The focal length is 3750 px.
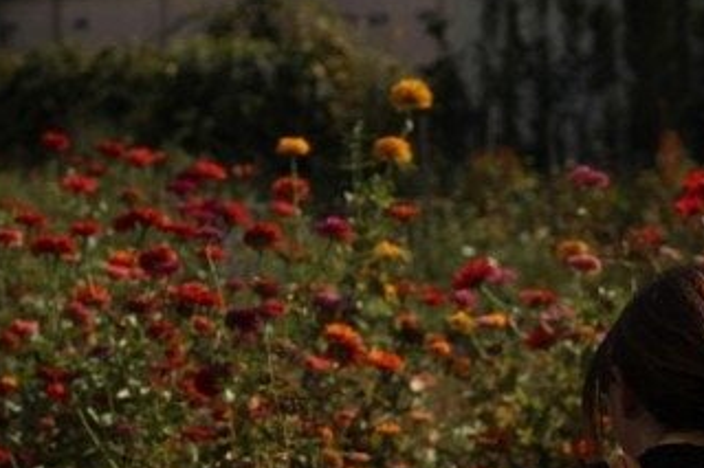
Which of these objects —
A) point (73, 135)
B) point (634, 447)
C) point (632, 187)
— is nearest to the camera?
point (634, 447)

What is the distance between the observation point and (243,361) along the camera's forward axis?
25.6 ft

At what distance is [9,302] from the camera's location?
9.42 meters

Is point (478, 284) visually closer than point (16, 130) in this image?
Yes

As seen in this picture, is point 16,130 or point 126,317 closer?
point 126,317

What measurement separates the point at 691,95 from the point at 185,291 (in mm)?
19245

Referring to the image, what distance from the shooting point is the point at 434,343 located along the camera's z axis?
8.22 meters

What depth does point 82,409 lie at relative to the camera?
791 cm

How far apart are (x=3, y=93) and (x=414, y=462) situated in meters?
27.4

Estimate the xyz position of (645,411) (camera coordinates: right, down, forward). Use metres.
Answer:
(0.36, 0.22, 4.60)

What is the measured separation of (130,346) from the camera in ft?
26.1

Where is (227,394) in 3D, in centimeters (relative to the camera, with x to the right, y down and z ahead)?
(-26, 33, 774)

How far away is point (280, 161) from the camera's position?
3016cm

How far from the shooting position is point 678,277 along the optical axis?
15.1 ft

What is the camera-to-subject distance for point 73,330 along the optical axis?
827cm

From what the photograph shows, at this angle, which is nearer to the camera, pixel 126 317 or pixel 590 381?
pixel 590 381

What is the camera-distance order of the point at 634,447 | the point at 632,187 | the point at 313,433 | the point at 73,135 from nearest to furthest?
the point at 634,447 → the point at 313,433 → the point at 632,187 → the point at 73,135

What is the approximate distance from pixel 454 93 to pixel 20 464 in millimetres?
21533

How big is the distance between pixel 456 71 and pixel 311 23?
406 centimetres

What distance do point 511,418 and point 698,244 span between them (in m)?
3.14

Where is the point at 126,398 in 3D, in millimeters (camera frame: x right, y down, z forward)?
(-472, 346, 7860)

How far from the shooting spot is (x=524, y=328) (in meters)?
8.74

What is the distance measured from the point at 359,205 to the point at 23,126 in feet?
86.6
